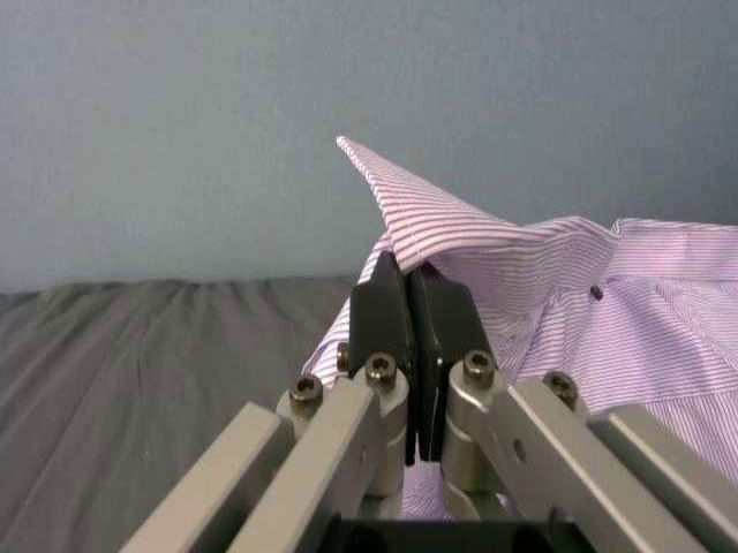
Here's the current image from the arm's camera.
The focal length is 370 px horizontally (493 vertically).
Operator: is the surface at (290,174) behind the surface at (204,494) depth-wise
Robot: yep
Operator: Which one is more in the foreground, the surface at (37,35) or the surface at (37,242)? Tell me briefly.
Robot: I'd say the surface at (37,35).
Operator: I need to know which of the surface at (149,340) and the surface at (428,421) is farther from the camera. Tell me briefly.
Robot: The more distant is the surface at (149,340).
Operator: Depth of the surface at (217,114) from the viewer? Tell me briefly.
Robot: It's roughly 45.9cm from the lens.
